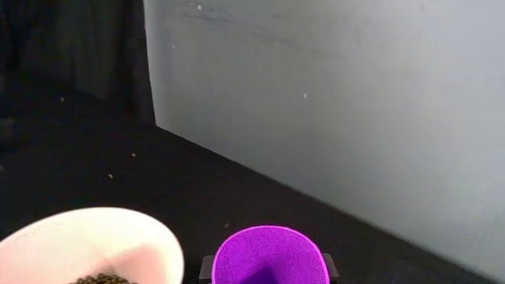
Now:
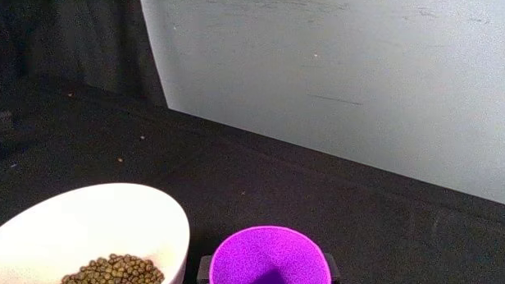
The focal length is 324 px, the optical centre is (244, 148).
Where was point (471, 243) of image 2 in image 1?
out of view
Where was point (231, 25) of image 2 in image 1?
[229, 53]
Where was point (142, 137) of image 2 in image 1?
[133, 154]
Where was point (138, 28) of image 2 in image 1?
[138, 42]
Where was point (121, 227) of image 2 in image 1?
[113, 249]
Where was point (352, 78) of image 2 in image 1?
[335, 121]
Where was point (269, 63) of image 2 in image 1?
[260, 95]
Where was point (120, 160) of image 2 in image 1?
[110, 176]
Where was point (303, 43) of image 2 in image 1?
[294, 82]
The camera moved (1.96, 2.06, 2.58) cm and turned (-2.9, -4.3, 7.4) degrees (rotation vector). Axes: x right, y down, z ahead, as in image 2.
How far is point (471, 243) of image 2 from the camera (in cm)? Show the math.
Same point in image 1: out of view, so can't triangulate
Depth ≈ 29.0 cm
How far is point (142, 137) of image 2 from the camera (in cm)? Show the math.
Same point in image 1: (133, 154)
Lens distortion: small
Corrected for the turn = (133, 154) rotated by (2.9, 4.3, -7.4) degrees = (160, 150)
Parallax in x = 160 − 142 = 18 px
Pixels from centre = 160 − 244 = -84 px
Depth = (focal length × move right − pixels from centre × move ahead) ÷ parallax = (324 × 1.96 − (-84) × 2.58) ÷ 18 = (635.04 − (-216.72)) ÷ 18 = 851.76 ÷ 18 = 47.3 cm
